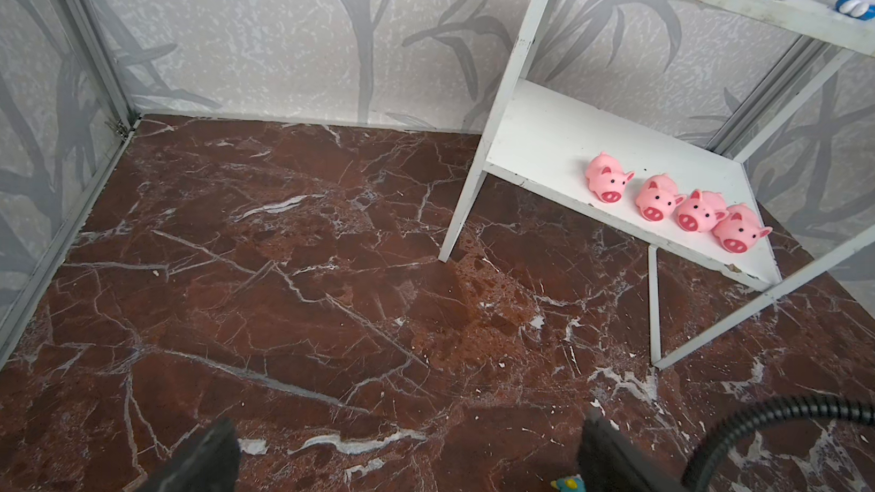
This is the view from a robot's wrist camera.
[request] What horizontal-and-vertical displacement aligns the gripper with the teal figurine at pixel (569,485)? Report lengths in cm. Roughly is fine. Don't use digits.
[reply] fourteen centimetres to the right; twenty-four centimetres down
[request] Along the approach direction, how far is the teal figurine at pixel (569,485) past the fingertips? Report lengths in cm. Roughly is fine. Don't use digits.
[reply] thirteen centimetres
